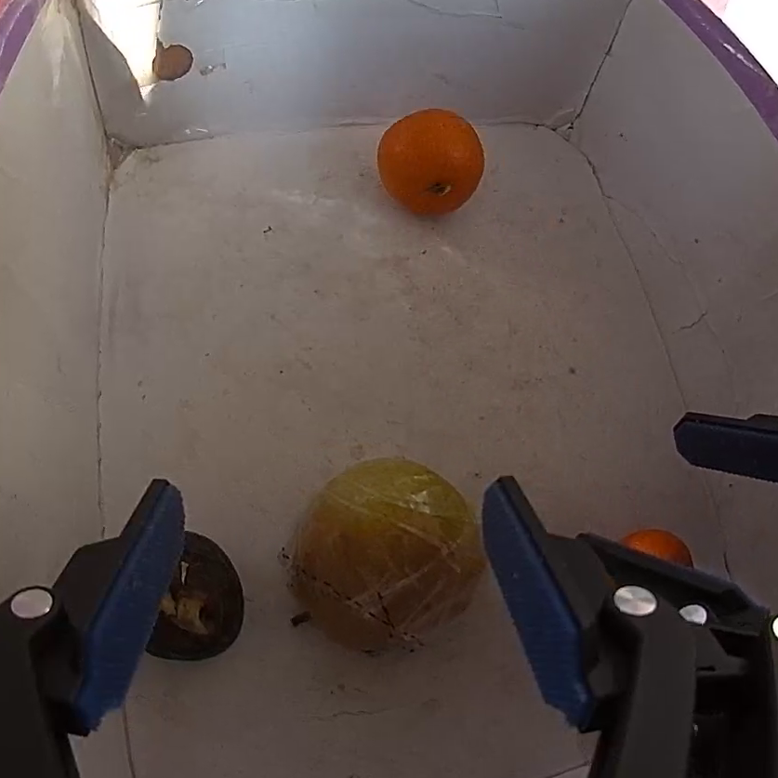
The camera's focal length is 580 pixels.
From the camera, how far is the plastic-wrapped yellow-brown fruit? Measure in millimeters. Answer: 157 millimetres
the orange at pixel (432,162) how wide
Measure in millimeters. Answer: 44 millimetres
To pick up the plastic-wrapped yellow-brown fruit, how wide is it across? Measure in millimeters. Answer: 59 millimetres
